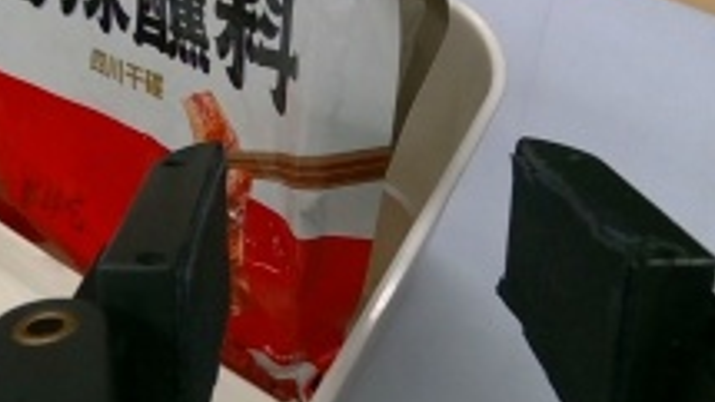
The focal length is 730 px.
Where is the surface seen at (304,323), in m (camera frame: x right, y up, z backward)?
(-0.011, -0.025, -0.150)

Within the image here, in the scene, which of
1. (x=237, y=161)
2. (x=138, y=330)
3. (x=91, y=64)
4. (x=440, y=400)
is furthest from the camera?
(x=440, y=400)

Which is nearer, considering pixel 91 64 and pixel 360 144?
pixel 360 144

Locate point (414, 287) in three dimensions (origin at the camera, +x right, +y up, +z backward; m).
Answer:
(0.018, -0.028, -0.241)

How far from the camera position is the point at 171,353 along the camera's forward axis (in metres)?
0.072

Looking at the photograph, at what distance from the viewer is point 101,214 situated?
0.190m

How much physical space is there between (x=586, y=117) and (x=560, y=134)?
14mm

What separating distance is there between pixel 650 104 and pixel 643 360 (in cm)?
22.6

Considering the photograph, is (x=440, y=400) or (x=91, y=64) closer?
(x=91, y=64)

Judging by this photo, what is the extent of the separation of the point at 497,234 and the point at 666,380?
0.174 metres

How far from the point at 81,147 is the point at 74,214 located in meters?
0.023

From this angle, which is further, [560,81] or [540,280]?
[560,81]

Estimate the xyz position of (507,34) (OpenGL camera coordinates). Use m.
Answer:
(0.061, 0.068, -0.295)

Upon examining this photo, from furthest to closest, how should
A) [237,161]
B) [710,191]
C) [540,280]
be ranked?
[710,191]
[237,161]
[540,280]

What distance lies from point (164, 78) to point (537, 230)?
3.83 inches

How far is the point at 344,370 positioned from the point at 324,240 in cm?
2.5

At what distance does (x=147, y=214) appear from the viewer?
0.081 meters

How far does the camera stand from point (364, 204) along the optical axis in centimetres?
13.5

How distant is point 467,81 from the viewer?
172 millimetres

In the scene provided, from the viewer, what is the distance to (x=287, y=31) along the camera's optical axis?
0.421ft

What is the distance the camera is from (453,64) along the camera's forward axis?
6.90 inches

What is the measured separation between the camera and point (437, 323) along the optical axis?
9.25 inches

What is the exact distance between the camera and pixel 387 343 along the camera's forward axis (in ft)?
0.757
